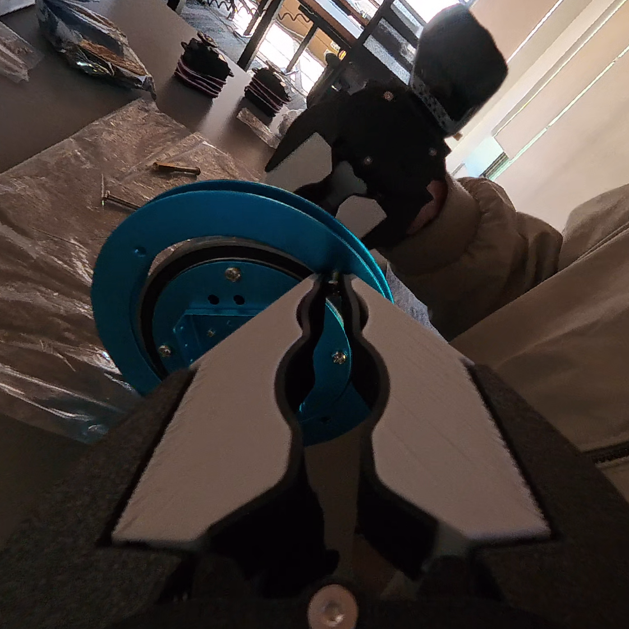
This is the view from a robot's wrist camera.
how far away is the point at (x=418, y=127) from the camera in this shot I'd estimate 280mm.
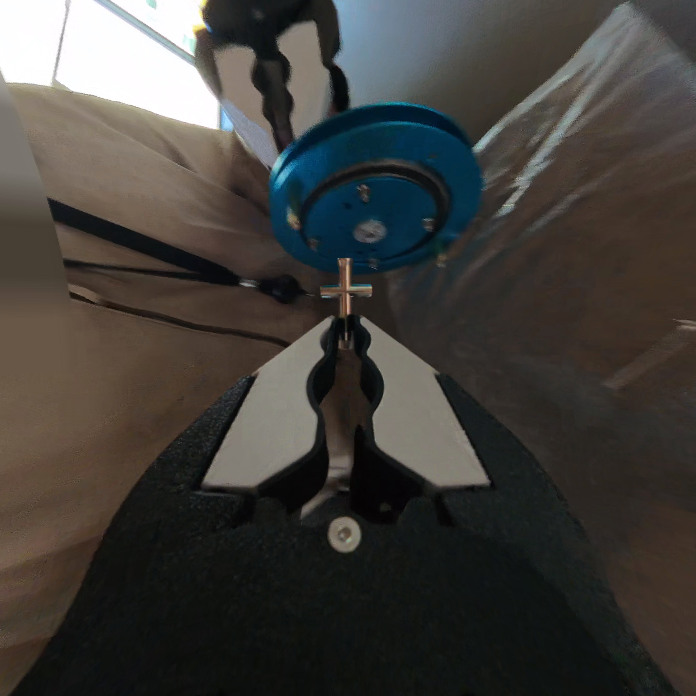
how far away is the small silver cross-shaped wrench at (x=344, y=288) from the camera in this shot I'd estimate 149mm.
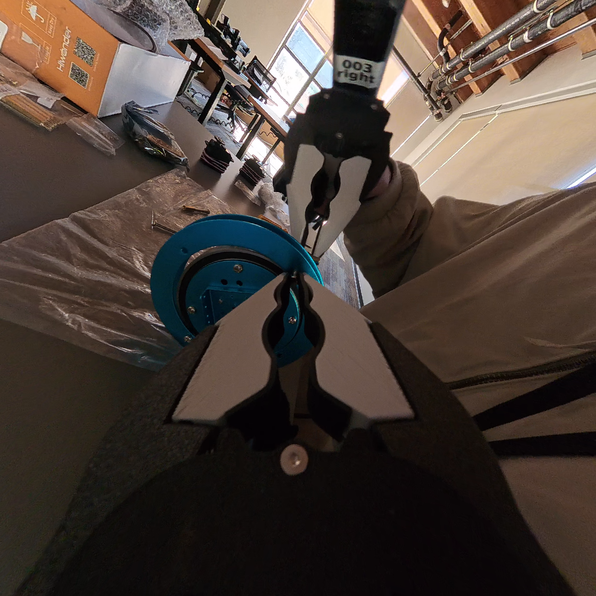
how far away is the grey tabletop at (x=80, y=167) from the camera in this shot I'd estimate 238mm.
